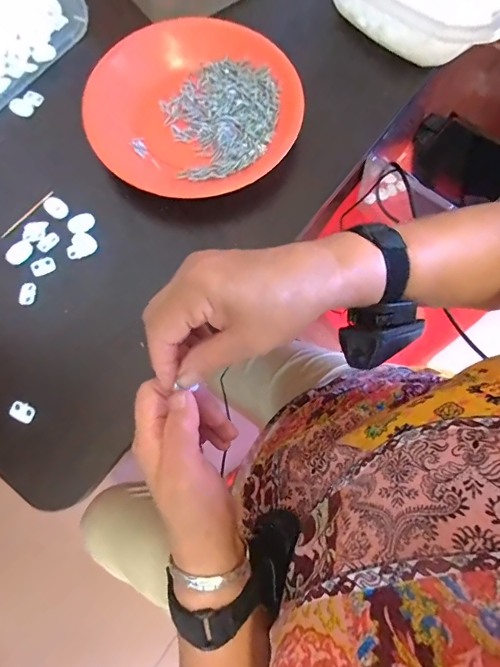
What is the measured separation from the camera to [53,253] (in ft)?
1.117

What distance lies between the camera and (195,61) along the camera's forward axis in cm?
38.9

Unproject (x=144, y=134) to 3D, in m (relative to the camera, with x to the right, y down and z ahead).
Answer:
(-0.100, -0.189, 0.370)

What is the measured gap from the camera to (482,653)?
0.159 meters

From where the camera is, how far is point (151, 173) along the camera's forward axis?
1.186 ft

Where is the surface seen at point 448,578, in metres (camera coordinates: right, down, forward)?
(0.091, 0.112, 0.178)

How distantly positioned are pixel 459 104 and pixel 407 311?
0.737m

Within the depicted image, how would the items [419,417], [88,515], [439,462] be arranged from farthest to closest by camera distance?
[88,515], [419,417], [439,462]

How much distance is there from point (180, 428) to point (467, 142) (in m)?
0.685

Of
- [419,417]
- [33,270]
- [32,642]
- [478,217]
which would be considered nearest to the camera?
[419,417]

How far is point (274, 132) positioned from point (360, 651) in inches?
15.03

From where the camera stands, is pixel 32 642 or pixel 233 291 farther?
pixel 32 642

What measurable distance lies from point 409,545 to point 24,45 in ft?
1.730

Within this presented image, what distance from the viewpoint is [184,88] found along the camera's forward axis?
15.08 inches

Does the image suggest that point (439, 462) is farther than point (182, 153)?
No

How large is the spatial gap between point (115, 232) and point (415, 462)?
0.999 ft

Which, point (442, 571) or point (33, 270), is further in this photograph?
point (33, 270)

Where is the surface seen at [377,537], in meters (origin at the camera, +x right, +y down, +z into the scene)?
(0.070, 0.113, 0.216)

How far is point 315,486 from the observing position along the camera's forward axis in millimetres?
312

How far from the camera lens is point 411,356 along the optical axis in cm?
82.6

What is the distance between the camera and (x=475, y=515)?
0.190 meters

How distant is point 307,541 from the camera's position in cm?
27.7

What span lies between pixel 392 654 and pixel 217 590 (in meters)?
0.108
